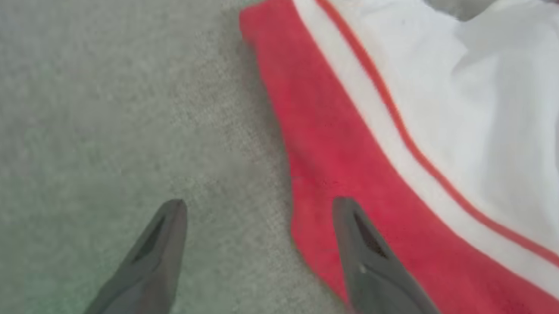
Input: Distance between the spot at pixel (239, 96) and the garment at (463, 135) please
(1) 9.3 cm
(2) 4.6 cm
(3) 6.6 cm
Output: (1)
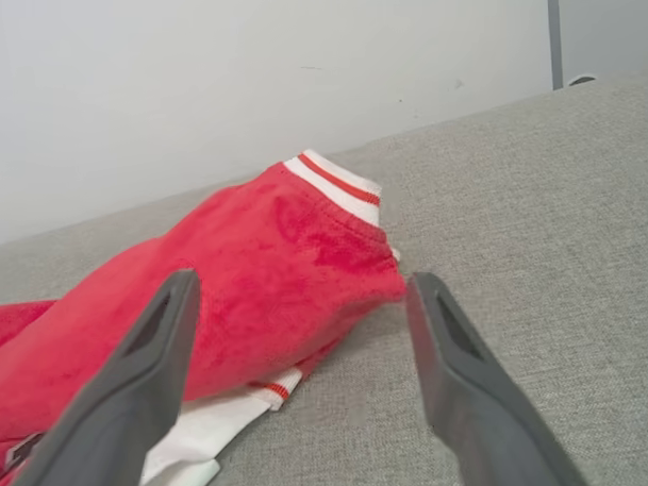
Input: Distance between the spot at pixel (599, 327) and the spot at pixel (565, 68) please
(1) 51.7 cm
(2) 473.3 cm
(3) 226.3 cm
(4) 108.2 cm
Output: (1)
